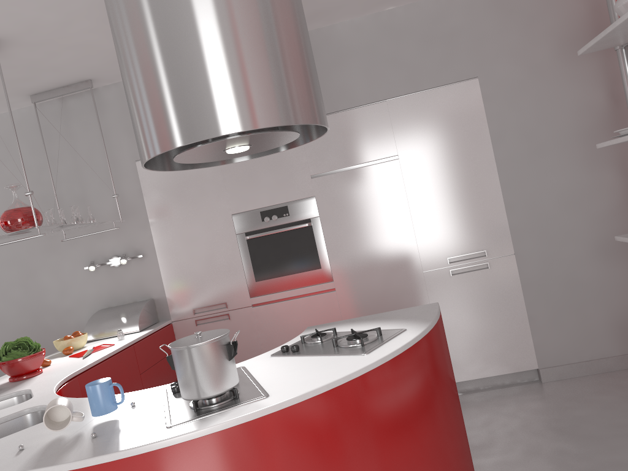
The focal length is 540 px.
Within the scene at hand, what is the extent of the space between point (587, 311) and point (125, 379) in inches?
114

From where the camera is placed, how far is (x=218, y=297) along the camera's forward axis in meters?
3.82

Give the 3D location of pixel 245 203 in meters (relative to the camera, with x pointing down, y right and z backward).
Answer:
(-0.22, -0.47, -3.76)

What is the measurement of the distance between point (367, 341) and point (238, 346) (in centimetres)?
204

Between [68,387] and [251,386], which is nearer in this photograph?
[251,386]

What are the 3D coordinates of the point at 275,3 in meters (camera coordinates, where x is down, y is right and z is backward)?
(-0.70, -0.12, -1.63)

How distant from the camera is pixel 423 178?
11.8 feet

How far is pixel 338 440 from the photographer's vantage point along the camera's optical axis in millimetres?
1605

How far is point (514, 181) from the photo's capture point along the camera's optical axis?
352 cm

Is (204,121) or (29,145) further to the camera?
(29,145)

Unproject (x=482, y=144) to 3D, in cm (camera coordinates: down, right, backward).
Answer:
(-59, 110, -353)

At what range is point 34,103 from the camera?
372cm

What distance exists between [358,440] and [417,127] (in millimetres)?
2409

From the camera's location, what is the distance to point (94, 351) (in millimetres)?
3148

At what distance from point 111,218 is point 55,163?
58 centimetres

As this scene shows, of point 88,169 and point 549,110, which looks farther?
point 88,169

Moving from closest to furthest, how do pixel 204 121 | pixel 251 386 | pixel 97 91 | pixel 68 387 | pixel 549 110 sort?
1. pixel 204 121
2. pixel 251 386
3. pixel 68 387
4. pixel 549 110
5. pixel 97 91

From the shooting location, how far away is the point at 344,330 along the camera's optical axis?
7.49ft

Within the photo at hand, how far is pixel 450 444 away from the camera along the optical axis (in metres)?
2.02

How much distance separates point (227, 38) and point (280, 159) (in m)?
2.16

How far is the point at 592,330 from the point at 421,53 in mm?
2109

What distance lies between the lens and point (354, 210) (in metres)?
3.66

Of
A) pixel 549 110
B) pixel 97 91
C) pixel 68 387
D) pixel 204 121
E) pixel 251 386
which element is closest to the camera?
pixel 204 121
